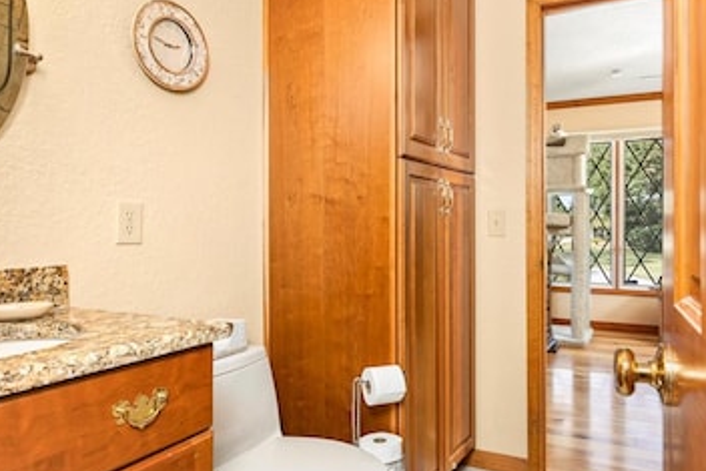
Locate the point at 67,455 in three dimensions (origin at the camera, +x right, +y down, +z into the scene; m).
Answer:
(-0.40, 0.31, 0.81)

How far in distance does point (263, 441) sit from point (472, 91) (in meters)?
1.63

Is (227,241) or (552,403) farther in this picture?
(552,403)

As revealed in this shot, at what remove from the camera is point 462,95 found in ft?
7.10

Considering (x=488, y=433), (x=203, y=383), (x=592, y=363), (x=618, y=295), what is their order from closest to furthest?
(x=203, y=383) → (x=488, y=433) → (x=592, y=363) → (x=618, y=295)

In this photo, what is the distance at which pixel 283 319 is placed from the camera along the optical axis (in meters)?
1.92

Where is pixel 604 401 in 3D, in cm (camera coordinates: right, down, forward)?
(152, 100, 300)

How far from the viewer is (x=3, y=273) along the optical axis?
4.16ft

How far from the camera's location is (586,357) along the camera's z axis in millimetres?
4028

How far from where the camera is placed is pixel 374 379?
1.59 meters

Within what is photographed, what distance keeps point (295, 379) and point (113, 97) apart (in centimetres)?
105

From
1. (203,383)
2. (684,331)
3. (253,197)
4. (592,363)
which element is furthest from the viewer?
(592,363)

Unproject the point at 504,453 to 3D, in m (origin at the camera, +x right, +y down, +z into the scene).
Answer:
(0.67, 0.95, 2.25)

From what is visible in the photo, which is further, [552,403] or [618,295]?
[618,295]

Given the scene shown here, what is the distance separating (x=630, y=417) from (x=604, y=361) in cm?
124

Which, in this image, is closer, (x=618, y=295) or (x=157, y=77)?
(x=157, y=77)

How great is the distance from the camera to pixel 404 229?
172 cm

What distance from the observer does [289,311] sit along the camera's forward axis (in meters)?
1.91

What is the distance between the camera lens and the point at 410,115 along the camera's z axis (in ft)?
5.67

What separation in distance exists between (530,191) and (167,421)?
5.63ft

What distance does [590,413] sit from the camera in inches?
112

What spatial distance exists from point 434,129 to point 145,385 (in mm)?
1349

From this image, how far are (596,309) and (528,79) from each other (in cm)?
371
